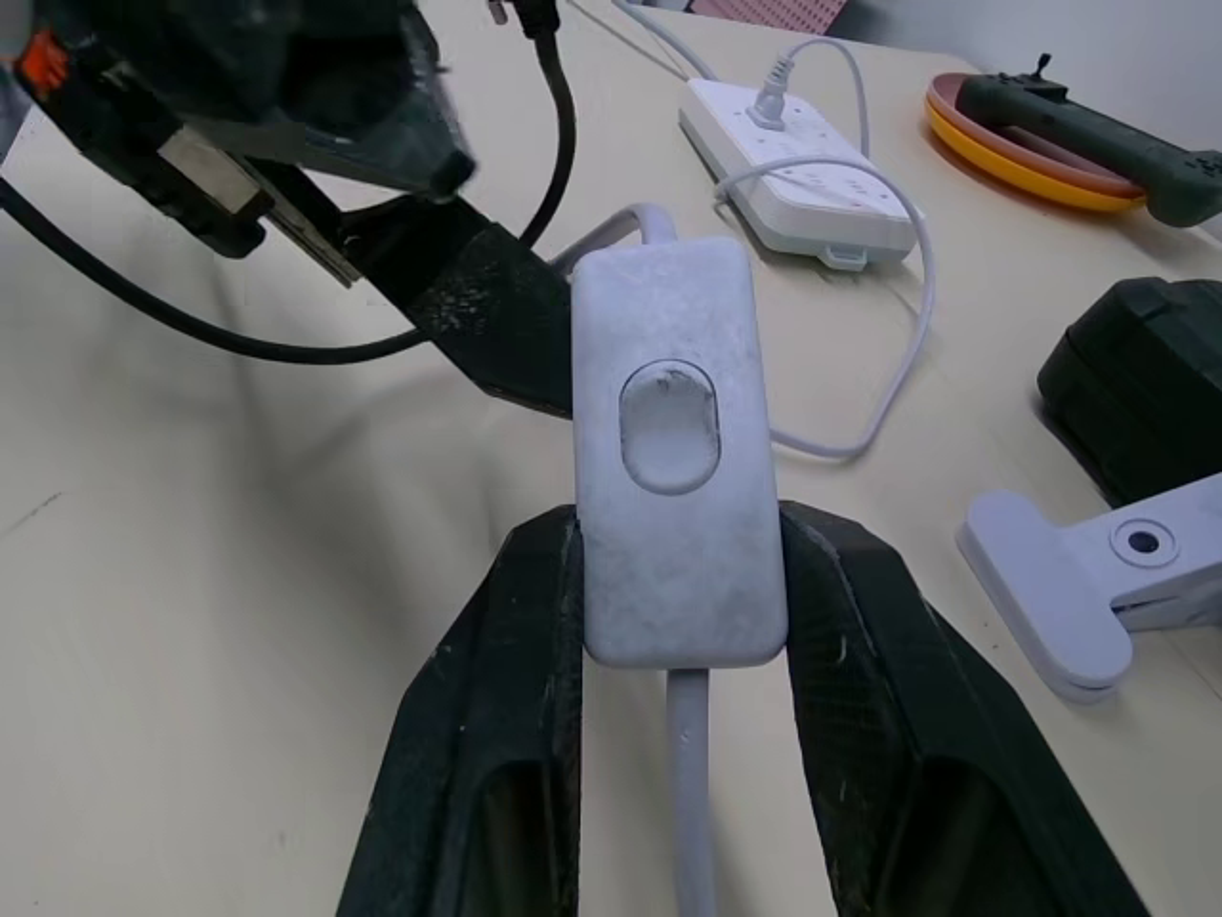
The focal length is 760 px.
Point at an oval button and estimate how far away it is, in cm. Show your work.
Pixel: (669, 400)
Edge pixels: (670, 360), (670, 493)
Size in the image = 493 - 360 = 133 px
True size ≈ 1.7 cm
Depth = focal length × true size / size in the image = 760 × 1.7 / 133 = 9.7 cm
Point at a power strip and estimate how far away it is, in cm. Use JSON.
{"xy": [837, 214], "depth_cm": 36.2}
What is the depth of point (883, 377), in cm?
33.4
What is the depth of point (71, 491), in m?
0.201
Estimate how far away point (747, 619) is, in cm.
8.6
